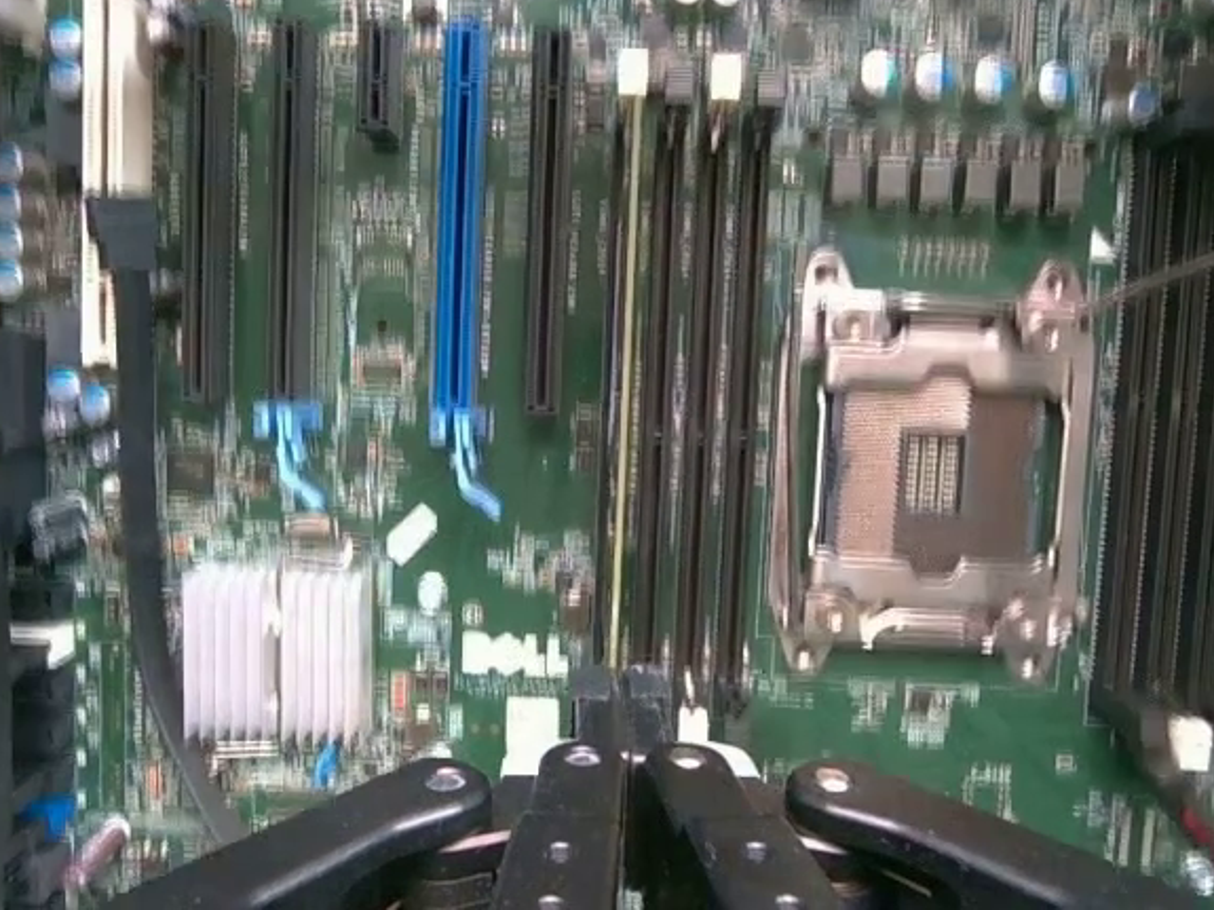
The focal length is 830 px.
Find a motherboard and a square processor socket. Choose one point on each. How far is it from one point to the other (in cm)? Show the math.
Motherboard: pixel (640, 267), depth ≈ 19.9 cm
Square processor socket: pixel (944, 465), depth ≈ 20.0 cm
Gap in the image plane ≈ 8.8 cm
Depth gap = 20.0 − 19.9 = 0.1 cm
Straight-line distance = √(gap in the image plane² + depth gap²) = √(8.8² + 0.1²) = 8.8 cm
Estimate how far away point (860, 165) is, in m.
0.20
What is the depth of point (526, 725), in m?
0.21
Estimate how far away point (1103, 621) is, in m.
0.20
